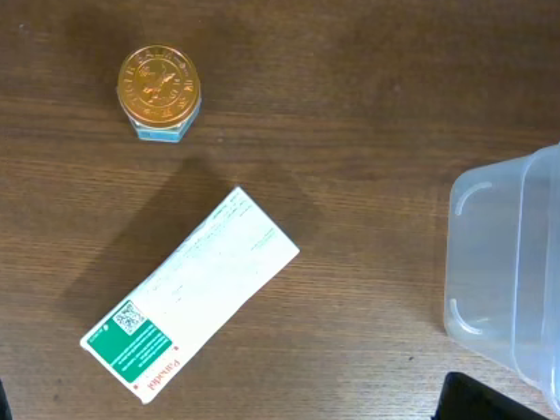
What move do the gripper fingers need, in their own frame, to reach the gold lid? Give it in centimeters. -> left by 3.3, then up by 4.8, then forward by 15.6
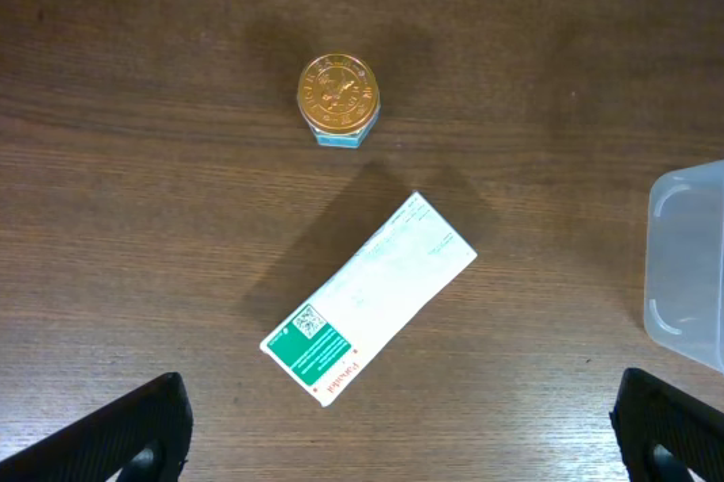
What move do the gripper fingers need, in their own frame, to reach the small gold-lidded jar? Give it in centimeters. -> left by 3.4, then up by 4.3, then forward by 15.7
